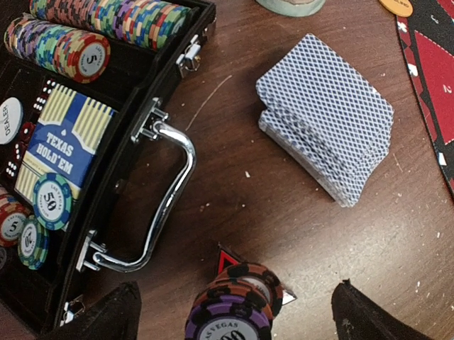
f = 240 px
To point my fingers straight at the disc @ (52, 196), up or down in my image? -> up
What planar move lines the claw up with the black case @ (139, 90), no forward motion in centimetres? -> left by 5.9 centimeters and up by 7.9 centimeters
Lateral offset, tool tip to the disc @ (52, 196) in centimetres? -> left by 12.5 centimeters
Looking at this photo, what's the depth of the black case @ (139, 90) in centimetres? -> approx. 12.9 centimeters
